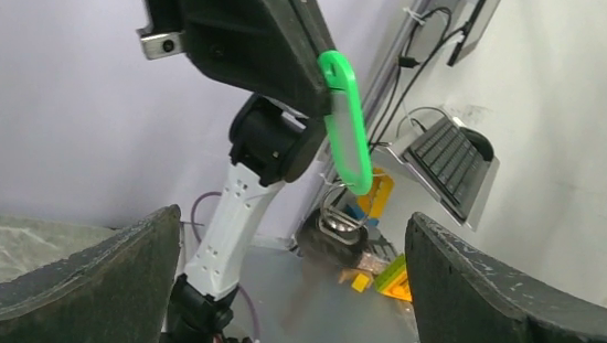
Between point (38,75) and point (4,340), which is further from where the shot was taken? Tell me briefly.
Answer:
Point (38,75) lies farther out.
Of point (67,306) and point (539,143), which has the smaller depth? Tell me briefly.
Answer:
I'd say point (67,306).
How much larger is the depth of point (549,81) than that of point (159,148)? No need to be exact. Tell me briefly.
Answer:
My estimate is 346mm.
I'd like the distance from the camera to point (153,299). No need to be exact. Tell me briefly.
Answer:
That's 125mm.
